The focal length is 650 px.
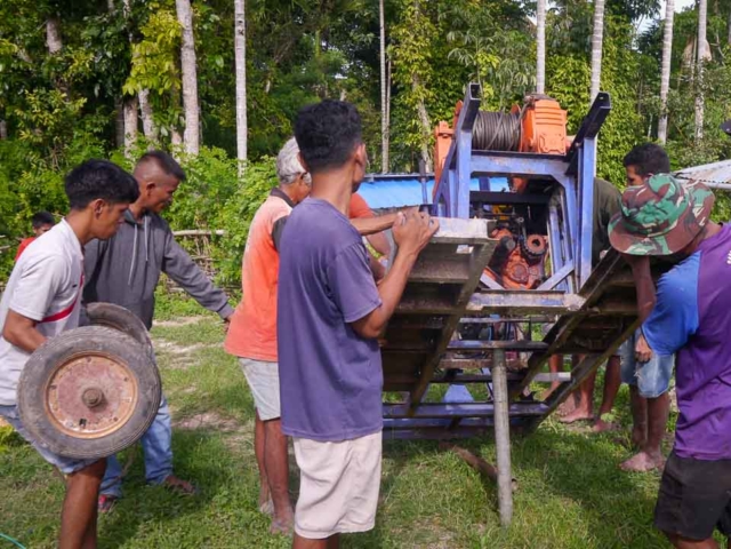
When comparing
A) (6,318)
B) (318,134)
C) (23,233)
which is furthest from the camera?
(23,233)

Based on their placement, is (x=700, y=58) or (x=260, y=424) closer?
(x=260, y=424)

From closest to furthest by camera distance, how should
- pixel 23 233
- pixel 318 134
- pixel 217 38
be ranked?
pixel 318 134 → pixel 23 233 → pixel 217 38

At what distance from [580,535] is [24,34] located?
15244 mm

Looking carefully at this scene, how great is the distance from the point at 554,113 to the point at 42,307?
3587 millimetres

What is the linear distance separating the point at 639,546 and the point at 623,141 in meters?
17.5

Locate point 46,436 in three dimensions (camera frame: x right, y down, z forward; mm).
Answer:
(-1348, 682, 2729)

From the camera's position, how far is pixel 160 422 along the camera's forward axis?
4.19 meters

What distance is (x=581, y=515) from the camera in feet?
12.4

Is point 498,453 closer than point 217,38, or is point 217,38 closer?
point 498,453

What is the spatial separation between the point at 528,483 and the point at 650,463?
90 cm

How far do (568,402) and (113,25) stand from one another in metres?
12.7

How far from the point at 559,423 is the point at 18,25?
1423 centimetres

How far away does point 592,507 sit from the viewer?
3887 millimetres

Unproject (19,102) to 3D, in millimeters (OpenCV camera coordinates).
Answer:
(-7554, -3758, 14133)

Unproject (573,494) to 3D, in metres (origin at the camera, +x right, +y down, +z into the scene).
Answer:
(1.32, 1.39, 4.08)

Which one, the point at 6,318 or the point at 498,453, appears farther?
the point at 498,453

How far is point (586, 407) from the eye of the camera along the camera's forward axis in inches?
215

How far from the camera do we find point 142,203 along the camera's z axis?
12.6 ft

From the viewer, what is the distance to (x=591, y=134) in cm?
412

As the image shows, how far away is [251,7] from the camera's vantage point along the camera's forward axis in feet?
58.0

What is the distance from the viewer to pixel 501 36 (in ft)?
64.2

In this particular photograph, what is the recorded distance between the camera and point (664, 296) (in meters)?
2.35
